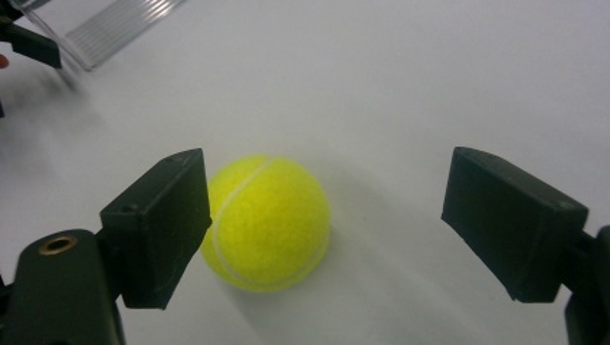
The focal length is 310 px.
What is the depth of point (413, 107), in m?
0.212
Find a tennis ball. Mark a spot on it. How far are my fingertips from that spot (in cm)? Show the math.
Where the fingertips would meet: at (329, 190), depth ~ 11.2 cm
Tennis ball: at (266, 222), depth ~ 12.6 cm
Ahead = object depth - fingertip depth = 12.6 - 11.2 = 1.4 cm
Right of the fingertips ~ -2.4 cm
Down from the fingertips ~ 1.4 cm
Distance = sqrt(ahead**2 + right**2 + down**2) = sqrt(1.4**2 + (-2.4)**2 + 1.4**2) = 3.1 cm
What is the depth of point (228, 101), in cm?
25.5
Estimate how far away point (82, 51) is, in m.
0.342
